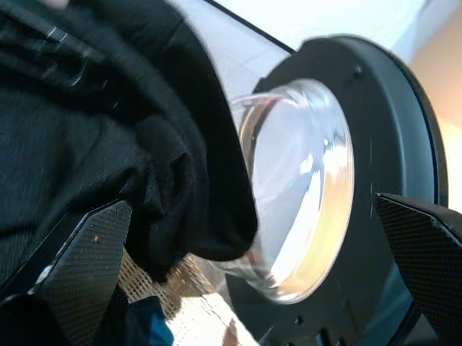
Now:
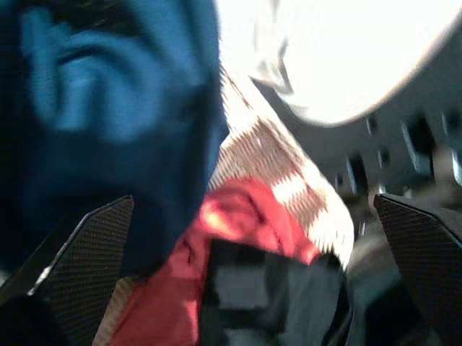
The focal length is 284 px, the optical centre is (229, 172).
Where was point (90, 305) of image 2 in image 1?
on the gripper
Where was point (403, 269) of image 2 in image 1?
on the gripper
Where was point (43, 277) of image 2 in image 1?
on the gripper
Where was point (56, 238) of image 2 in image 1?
on the gripper
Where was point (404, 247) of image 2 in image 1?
on the gripper
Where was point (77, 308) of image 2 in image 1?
on the gripper
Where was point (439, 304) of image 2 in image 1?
on the gripper
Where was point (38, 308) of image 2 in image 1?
on the gripper
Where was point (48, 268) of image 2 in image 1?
on the gripper
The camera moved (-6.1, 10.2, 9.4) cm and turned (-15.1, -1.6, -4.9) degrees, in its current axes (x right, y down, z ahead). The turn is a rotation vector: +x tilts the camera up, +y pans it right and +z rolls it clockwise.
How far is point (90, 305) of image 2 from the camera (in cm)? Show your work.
Same point in image 1: it moves with the camera, so can't triangulate
Depth ≈ 7.5 cm
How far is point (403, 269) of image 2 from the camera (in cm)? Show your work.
Same point in image 1: it moves with the camera, so can't triangulate
Depth ≈ 8.9 cm
